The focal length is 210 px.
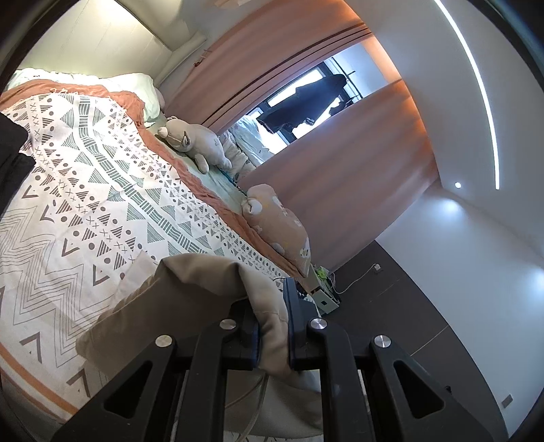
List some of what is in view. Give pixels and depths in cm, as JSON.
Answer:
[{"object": "white bedspread", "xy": [102, 204], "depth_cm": 37.1}]

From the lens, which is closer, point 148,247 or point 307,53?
point 148,247

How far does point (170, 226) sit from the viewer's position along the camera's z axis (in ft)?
1.911

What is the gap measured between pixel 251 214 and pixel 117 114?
87.3cm

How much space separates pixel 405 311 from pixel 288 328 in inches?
72.89

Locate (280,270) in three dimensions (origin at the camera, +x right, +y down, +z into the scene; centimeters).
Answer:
(5.1, 20.7, 108.2)

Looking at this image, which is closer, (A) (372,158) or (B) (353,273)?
(A) (372,158)

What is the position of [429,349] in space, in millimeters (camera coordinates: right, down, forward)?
(1206, 899, 1053)

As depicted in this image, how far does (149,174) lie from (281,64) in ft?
4.286

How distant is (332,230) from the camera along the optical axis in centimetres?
188.1

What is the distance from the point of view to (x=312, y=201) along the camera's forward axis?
1.710m

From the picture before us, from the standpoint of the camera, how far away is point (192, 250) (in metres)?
0.608

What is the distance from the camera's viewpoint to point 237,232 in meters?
0.974

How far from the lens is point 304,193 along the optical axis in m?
1.671

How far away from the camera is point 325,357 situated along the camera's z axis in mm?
63

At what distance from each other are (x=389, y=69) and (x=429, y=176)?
4.040ft

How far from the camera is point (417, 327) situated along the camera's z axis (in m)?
1.240
